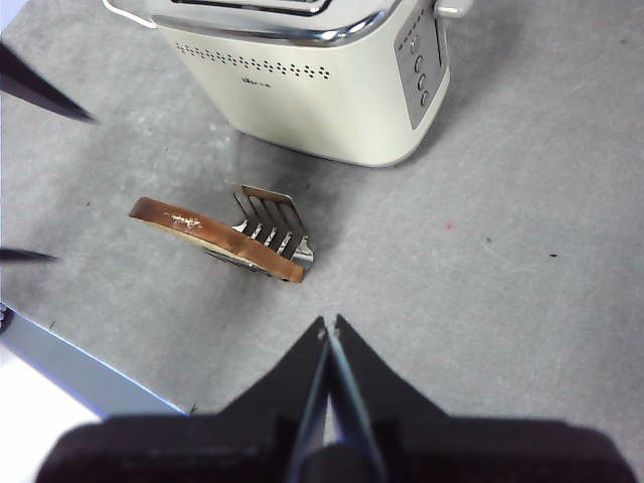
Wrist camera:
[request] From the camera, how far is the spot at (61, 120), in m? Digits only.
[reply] 0.685
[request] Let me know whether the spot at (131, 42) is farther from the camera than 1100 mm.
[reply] no
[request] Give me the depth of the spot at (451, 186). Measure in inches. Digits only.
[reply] 17.5
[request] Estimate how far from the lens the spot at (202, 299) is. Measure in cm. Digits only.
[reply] 47.6
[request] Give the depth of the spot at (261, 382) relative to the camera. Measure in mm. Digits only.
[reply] 90
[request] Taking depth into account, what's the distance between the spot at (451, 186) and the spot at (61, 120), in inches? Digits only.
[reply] 23.2
